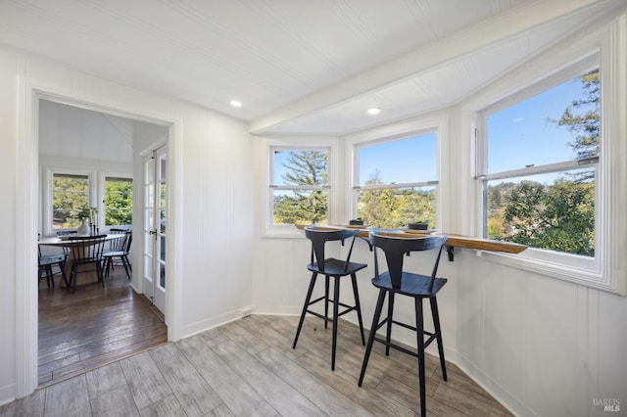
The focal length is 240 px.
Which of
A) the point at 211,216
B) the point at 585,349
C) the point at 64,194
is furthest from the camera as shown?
the point at 64,194

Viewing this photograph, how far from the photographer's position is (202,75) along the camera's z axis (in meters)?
1.92

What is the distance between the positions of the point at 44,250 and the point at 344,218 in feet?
18.5

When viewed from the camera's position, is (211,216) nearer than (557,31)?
No

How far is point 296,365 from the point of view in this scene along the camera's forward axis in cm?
198

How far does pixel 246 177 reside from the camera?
2889mm

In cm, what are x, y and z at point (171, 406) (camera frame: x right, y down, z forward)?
(-92, 129, 157)

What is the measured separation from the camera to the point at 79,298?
3.40 m

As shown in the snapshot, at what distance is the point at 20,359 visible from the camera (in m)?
1.62

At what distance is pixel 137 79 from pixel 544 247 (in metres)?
3.21

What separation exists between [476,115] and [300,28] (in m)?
1.56

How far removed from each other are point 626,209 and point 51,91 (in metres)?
3.48

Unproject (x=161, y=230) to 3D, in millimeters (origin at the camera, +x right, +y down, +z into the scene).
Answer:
(-1864, 270, 2951)

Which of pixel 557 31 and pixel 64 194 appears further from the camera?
pixel 64 194

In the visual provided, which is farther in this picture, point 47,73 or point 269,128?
point 269,128

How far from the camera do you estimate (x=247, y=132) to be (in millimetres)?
2891

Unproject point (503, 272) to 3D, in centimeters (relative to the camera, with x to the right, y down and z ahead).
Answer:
(129, 44, 165)

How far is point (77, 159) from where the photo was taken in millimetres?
4980

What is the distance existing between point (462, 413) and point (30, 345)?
292 cm

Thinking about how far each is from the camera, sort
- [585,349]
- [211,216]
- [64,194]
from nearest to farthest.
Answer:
[585,349], [211,216], [64,194]

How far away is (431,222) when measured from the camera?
7.66 ft

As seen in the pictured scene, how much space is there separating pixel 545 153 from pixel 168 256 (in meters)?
3.15

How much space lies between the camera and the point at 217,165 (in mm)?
2643
